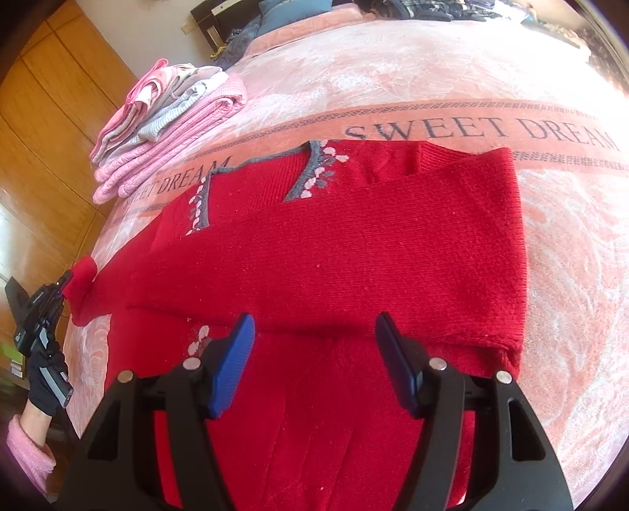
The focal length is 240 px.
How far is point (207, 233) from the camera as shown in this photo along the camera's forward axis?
23.7 cm

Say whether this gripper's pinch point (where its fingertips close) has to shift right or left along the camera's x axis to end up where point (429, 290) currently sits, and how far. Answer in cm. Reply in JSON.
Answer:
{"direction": "right", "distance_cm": 6.7}

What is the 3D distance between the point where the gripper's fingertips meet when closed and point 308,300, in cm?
3.0

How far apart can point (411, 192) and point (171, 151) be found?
0.530 metres

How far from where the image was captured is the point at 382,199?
0.558 ft

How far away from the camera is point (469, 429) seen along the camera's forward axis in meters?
0.085

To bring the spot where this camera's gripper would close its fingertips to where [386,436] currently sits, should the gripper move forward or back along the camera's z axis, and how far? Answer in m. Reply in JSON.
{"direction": "back", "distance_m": 0.025}

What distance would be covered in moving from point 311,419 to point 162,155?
0.583 m

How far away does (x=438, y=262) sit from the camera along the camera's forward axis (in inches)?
5.39

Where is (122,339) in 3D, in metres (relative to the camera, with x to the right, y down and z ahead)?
(-0.256, 0.108, 0.228)

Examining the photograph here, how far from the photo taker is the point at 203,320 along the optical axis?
187 millimetres

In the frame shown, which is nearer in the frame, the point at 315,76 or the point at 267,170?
the point at 267,170

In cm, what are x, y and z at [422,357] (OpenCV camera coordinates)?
(3.9, 3.6, 7.7)

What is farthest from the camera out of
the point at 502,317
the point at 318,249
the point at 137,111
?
the point at 137,111

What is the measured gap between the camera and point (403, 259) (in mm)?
148

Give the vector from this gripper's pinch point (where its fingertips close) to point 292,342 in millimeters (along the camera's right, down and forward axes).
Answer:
(-16, 20, 24)

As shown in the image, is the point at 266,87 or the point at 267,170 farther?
the point at 266,87

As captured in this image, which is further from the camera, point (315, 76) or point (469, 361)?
point (315, 76)

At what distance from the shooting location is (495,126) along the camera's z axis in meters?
0.174

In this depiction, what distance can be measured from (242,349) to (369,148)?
0.655 feet

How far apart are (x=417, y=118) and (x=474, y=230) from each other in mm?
163

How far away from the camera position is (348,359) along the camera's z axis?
5.34 inches

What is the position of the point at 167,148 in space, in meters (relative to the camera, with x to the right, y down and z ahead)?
(-0.337, -0.249, 0.433)

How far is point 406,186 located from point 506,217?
7.7 centimetres

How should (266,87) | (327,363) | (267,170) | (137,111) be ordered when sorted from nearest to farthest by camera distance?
(327,363), (267,170), (137,111), (266,87)

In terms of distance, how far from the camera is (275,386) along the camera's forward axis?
14.2 cm

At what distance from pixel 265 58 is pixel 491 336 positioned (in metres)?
1.044
